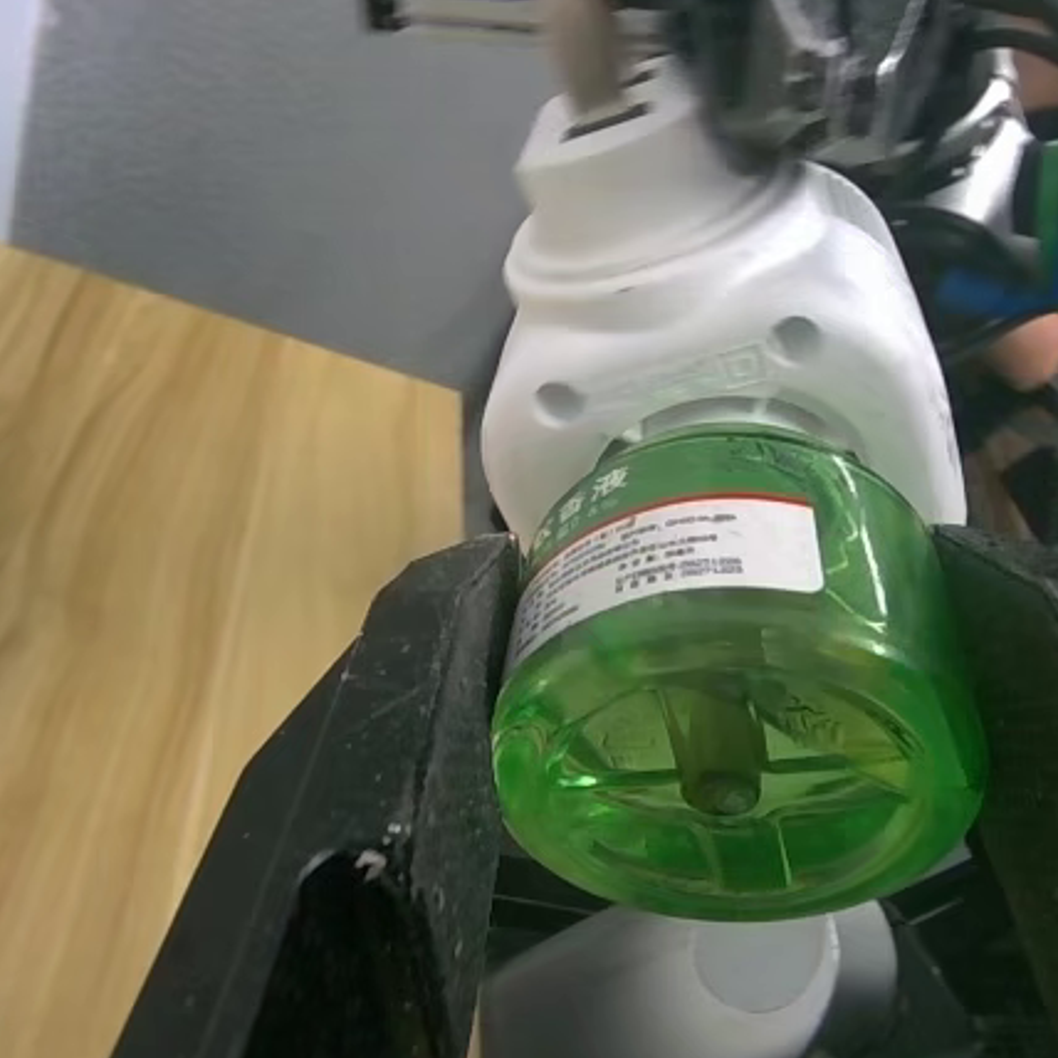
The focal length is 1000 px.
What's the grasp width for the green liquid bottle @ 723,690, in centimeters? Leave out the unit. 3.7
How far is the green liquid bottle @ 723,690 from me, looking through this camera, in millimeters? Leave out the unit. 78
